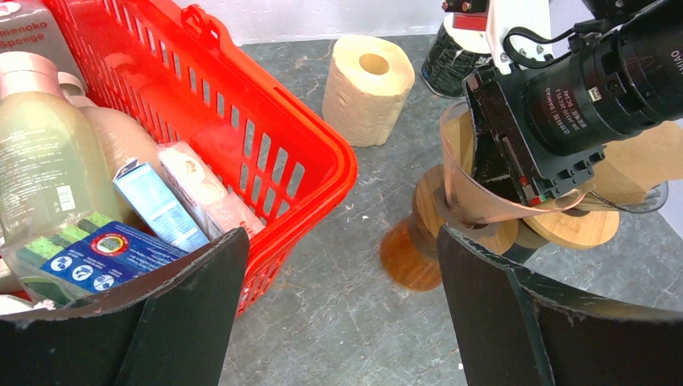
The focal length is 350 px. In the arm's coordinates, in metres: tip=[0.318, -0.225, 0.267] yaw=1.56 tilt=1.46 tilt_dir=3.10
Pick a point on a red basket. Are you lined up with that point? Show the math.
Red basket: at (167, 70)
Where the gripper would land if lowered vertically: (296, 344)
Gap right in the picture ≈ -0.128 m
Gap up in the picture ≈ 0.163 m
Picture right, in the arm's axes = (cos(yaw), sin(yaw)) = (cos(1.56), sin(1.56)) = (0.011, 1.000)
Picture up, in the arm's axes = (-sin(yaw), cos(yaw)) = (-1.000, 0.011)
Move = gap right × picture right + gap up × picture up = -0.128 × (0.011, 1.000) + 0.163 × (-1.000, 0.011) = (-0.164, -0.126) m
New position = tip + move = (0.318, -0.225) + (-0.164, -0.126) = (0.154, -0.351) m
Length of the move = √((-0.164)² + (-0.126)²) = 0.207 m
Lined up (within 0.02 m)? 0.207 ≥ 0.02, so no
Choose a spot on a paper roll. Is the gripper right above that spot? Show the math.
Paper roll: at (370, 78)
Where the gripper would land if lowered vertically: (296, 344)
Gap right in the picture ≈ 0.062 m
Gap up in the picture ≈ 0.290 m
Picture right, in the arm's axes = (cos(yaw), sin(yaw)) = (cos(1.56), sin(1.56)) = (0.011, 1.000)
Picture up, in the arm's axes = (-sin(yaw), cos(yaw)) = (-1.000, 0.011)
Move = gap right × picture right + gap up × picture up = 0.062 × (0.011, 1.000) + 0.290 × (-1.000, 0.011) = (-0.289, 0.065) m
New position = tip + move = (0.318, -0.225) + (-0.289, 0.065) = (0.029, -0.160) m
Length of the move = √((-0.289)² + 0.065²) = 0.296 m
Lined up (within 0.02 m)? 0.296 ≥ 0.02, so no
